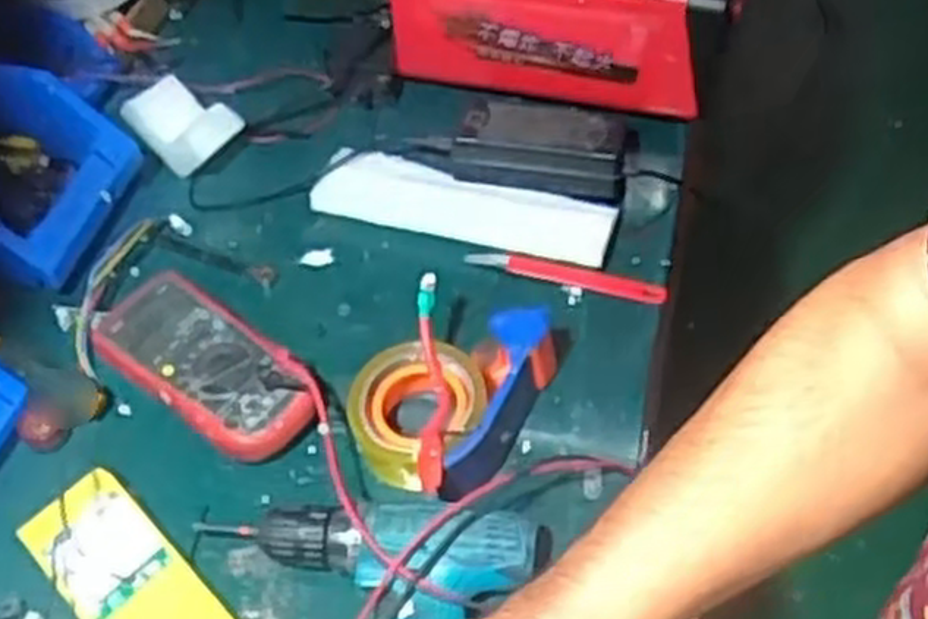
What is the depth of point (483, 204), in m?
0.949
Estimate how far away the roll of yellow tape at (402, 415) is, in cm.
80.6
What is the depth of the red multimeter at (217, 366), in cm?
84.1
